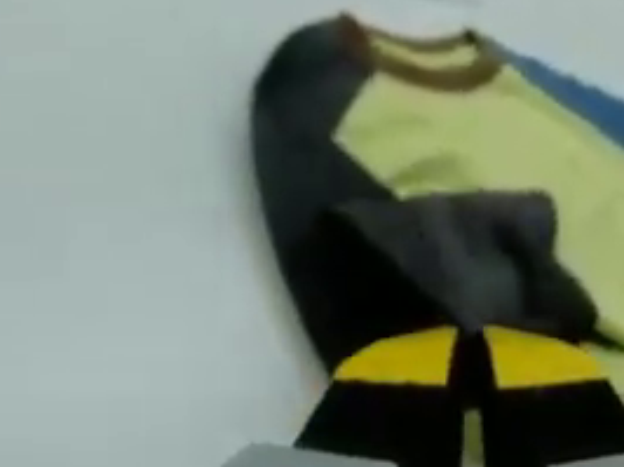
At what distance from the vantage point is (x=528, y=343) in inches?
4.14

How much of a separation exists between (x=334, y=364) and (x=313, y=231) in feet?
0.173

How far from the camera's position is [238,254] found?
206mm

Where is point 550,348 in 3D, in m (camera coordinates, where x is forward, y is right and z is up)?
(0.101, 0.051, -0.028)

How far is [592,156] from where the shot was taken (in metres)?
0.314

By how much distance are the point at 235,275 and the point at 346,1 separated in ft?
0.797

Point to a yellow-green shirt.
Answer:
(564, 184)

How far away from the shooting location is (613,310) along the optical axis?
0.206m

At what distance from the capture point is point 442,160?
10.22 inches

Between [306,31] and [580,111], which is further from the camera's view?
[580,111]

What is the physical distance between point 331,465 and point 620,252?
0.262 meters

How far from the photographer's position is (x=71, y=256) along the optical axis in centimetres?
18.1

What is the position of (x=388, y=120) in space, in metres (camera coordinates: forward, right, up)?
(0.267, 0.042, 0.062)

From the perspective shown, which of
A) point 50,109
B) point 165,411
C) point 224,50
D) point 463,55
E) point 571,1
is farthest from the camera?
point 571,1

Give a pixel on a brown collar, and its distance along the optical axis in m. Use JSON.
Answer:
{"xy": [423, 55], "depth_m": 0.321}

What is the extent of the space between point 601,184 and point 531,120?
6.8 cm

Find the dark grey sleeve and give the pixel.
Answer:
[449, 261]

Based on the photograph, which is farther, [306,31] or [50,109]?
[306,31]

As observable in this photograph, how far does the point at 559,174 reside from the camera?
0.948 feet

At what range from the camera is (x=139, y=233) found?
7.73 inches
